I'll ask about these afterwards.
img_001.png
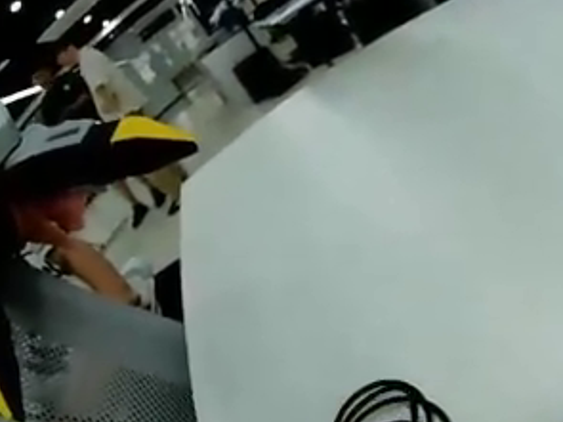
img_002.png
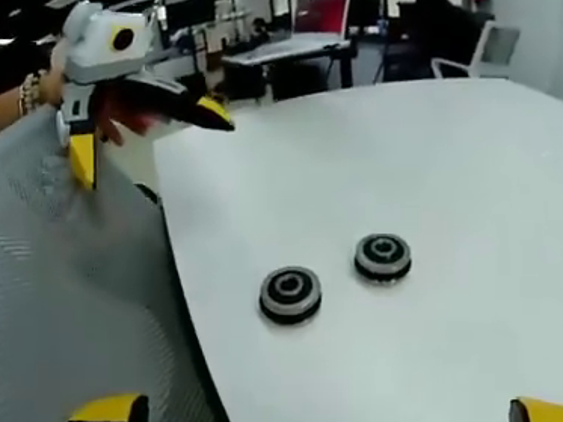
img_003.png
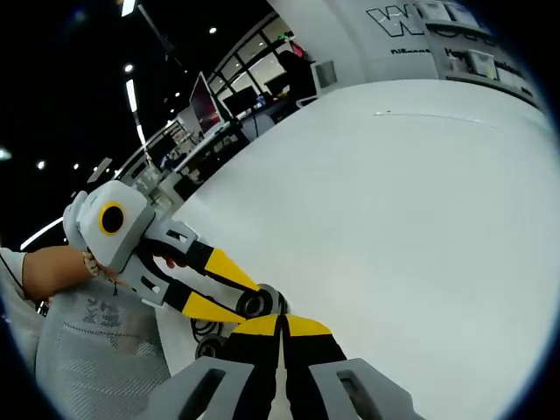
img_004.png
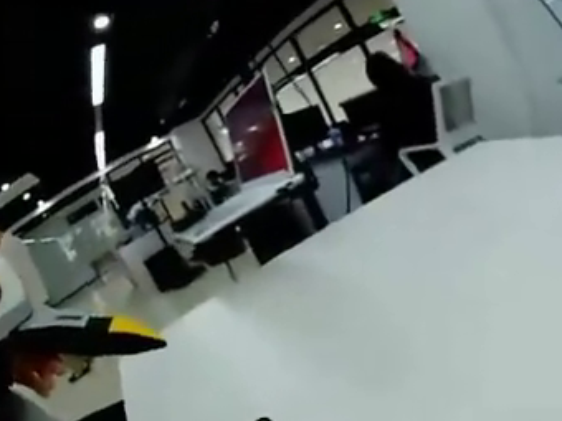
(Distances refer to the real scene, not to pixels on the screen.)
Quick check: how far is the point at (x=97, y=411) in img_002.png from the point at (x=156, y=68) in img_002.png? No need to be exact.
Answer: 373 centimeters.
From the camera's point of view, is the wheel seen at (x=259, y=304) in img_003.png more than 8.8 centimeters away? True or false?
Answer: True.
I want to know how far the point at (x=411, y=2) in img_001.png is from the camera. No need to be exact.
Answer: 194 centimeters.
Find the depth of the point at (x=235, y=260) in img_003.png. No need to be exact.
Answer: 21 centimeters.
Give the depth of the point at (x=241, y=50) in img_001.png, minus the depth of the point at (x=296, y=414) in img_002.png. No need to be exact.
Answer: 315 centimeters.
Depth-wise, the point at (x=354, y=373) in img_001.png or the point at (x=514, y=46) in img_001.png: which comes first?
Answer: The point at (x=354, y=373) in img_001.png.
